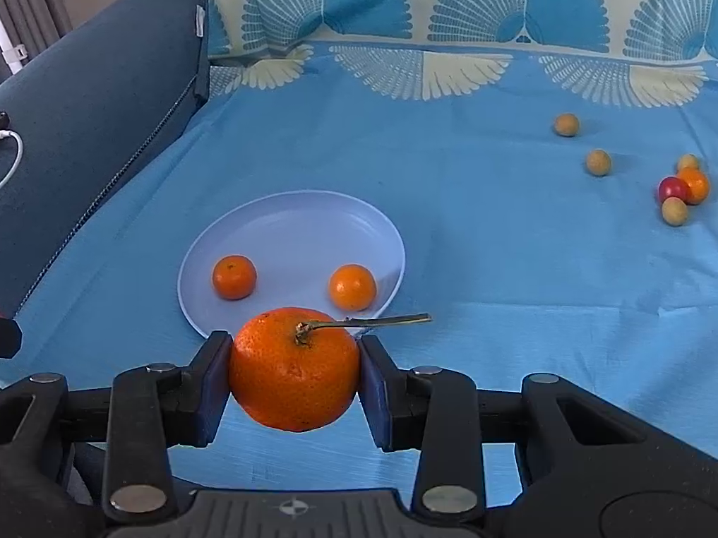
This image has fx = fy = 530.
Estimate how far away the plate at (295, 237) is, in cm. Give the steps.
Physical size ≈ 19.8 cm
Edges: (179, 272), (403, 246)
Size in pixels = sqrt((403 - 179)^2 + (272 - 246)^2) = 226 px
Distance = focal length * physical size / size in pixels = 530 * 19.8 / 226 = 46.4 cm
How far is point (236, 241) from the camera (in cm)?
50.3
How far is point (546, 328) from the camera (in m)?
0.374
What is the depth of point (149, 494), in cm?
5.9
